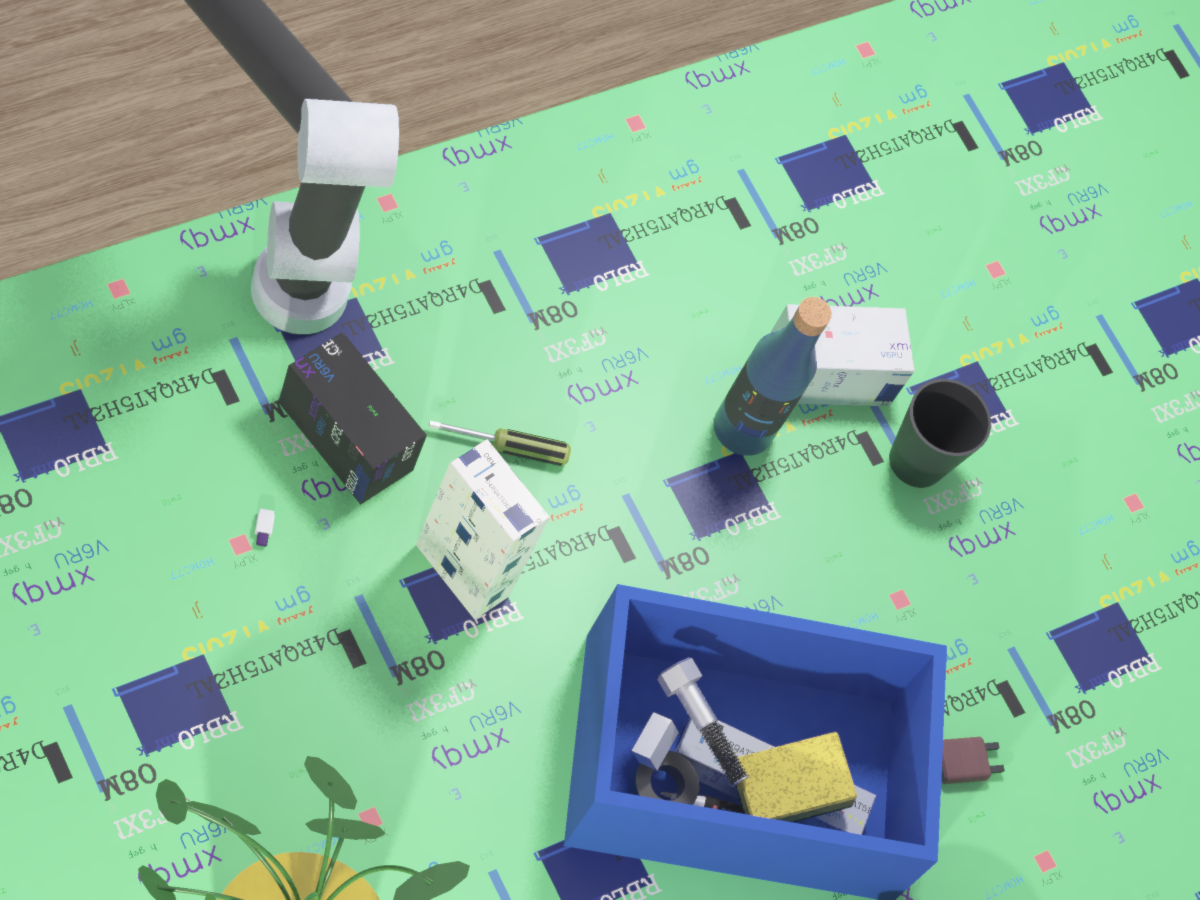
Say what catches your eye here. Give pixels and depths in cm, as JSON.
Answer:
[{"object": "block", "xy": [655, 741], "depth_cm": 237.8}, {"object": "cup", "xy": [939, 432], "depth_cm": 264.2}]

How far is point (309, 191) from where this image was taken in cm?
235.1

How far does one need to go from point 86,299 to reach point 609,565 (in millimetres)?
536

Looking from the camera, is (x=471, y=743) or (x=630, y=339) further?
(x=630, y=339)

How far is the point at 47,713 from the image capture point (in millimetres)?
2345

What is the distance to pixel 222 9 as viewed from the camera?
2414mm

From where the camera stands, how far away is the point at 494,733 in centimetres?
242.9

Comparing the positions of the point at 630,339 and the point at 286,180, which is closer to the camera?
the point at 630,339

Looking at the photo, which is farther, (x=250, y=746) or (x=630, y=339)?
(x=630, y=339)

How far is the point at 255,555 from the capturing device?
245.1 centimetres

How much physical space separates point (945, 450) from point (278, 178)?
3.641 feet

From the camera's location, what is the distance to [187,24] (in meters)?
3.480

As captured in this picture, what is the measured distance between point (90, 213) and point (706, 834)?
1.363 m

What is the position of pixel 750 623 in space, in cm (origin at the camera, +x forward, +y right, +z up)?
(240.3, 13.1, -15.1)

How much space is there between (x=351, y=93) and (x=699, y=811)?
1.455 meters

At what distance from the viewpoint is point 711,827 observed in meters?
2.321

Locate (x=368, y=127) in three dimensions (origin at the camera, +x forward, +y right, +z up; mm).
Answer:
(2267, -190, 265)

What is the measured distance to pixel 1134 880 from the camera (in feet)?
8.231
